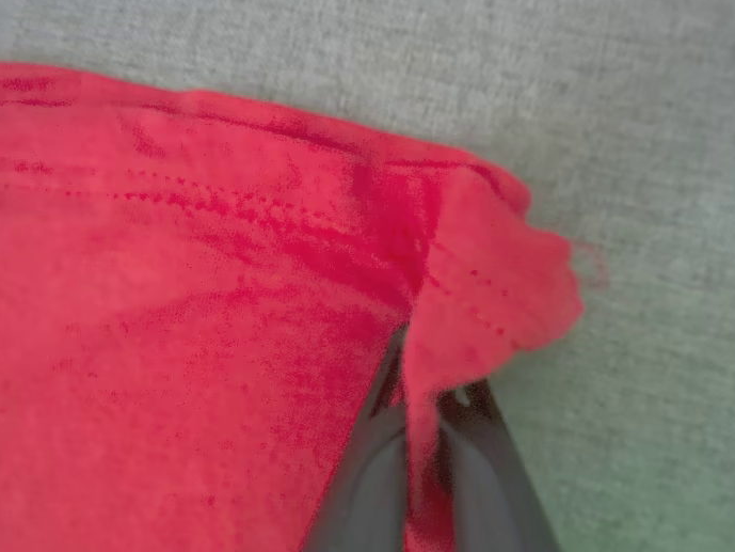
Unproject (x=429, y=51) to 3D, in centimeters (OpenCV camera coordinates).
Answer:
(1.3, -4.6, 10.8)

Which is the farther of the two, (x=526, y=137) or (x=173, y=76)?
(x=173, y=76)

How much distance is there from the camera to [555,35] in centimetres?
10.2

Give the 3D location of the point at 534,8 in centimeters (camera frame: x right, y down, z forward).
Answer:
(3.3, -5.3, 10.3)

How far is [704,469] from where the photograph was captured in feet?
0.301

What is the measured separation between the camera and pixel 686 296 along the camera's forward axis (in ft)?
0.310

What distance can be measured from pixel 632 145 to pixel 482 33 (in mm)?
37

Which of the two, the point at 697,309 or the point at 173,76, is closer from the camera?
the point at 697,309

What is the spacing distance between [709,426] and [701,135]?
0.056 m

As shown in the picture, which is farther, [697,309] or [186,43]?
[186,43]

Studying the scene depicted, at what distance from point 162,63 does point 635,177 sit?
0.348 feet

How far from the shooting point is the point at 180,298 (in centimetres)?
10.9

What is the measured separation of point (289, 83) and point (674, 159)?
80 mm

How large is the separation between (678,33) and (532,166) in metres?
0.037

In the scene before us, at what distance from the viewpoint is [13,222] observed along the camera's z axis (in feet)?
0.388

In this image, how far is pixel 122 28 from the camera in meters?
0.128

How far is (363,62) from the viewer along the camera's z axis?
11.0cm

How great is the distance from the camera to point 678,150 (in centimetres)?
9.6

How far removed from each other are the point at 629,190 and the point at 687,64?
2.6 centimetres

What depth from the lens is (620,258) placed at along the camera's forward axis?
0.319ft

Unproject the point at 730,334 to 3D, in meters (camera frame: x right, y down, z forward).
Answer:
(0.070, 0.011, 0.092)
